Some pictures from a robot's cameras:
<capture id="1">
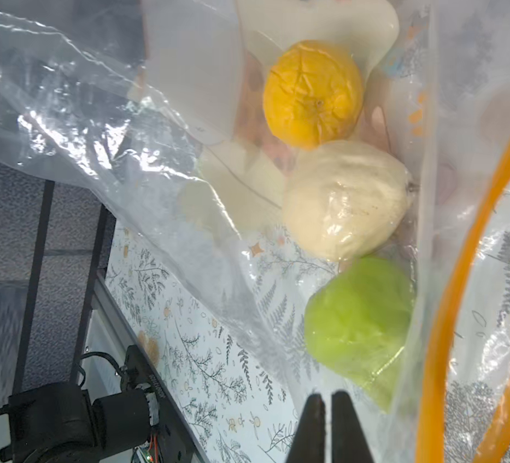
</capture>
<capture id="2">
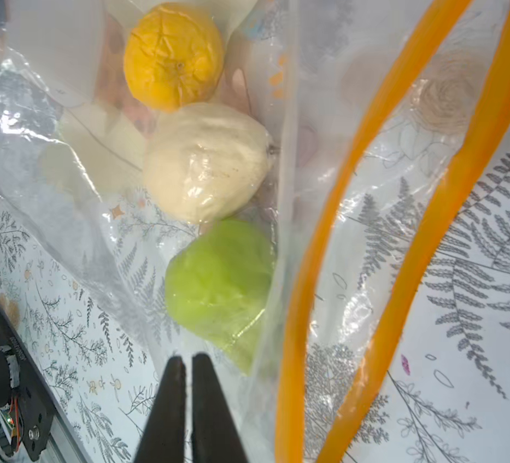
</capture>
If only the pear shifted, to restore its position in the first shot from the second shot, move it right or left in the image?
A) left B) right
B
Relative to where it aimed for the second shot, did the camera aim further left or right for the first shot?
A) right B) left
B
